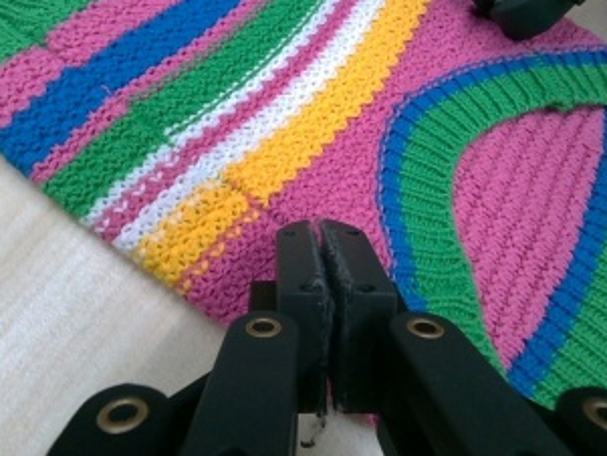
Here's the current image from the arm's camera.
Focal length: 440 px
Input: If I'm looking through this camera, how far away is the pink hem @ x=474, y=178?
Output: About 4.9 inches
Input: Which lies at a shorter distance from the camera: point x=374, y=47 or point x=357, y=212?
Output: Point x=357, y=212
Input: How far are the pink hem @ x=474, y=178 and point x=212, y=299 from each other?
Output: About 3.1 inches
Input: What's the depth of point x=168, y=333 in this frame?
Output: About 4.2 inches
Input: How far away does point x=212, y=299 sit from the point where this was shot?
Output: About 3.8 inches
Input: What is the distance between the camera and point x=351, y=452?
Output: About 4.1 inches
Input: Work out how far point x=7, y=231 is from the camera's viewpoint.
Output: About 4.3 inches
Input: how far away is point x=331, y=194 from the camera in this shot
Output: About 4.3 inches
